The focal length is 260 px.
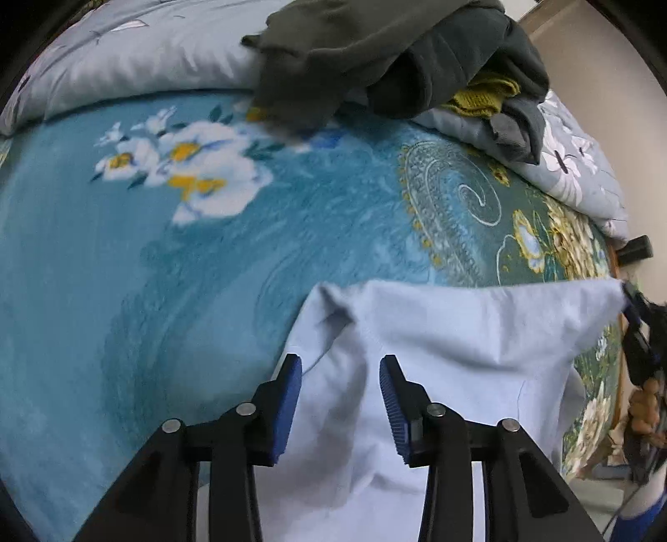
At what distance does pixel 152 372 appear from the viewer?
0.415 ft

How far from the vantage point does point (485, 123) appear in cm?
21.5

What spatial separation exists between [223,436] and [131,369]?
117mm

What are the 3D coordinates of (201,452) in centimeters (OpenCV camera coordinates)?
(-4.4, 5.5, 6.2)

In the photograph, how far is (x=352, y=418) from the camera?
5.50 inches

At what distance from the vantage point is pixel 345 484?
126 millimetres

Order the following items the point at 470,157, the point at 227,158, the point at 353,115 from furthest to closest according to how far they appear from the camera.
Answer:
the point at 470,157 > the point at 353,115 > the point at 227,158

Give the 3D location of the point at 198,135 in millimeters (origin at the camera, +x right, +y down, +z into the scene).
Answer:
(-120, -132, 172)

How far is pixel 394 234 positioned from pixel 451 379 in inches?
4.76

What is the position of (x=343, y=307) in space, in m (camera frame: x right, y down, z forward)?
(0.005, 0.013, 0.156)

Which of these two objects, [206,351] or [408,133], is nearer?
[206,351]

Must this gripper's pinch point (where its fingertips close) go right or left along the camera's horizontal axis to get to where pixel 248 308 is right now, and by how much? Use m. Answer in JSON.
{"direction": "left", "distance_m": 0.054}

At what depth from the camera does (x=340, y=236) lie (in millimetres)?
182

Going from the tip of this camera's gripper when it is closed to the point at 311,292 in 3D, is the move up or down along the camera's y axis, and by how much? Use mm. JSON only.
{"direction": "up", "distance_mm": 31}

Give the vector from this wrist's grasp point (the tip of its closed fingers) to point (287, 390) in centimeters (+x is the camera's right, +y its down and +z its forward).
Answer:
(-1.8, 0.6, -3.9)

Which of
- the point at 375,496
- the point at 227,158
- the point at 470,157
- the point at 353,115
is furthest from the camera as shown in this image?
the point at 470,157

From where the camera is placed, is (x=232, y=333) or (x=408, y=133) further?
(x=408, y=133)

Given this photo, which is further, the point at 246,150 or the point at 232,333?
the point at 246,150

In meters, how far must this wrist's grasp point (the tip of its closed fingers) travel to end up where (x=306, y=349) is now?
0.03

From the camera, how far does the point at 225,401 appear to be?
0.446ft

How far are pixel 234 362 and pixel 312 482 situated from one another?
0.09 metres

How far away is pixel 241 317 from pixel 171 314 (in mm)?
48

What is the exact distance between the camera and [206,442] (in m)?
0.06

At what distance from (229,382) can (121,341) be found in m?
0.08

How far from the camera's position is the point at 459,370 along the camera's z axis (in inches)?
6.76

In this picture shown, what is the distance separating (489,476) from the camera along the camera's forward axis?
0.169 ft

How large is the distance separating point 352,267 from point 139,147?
0.730 ft
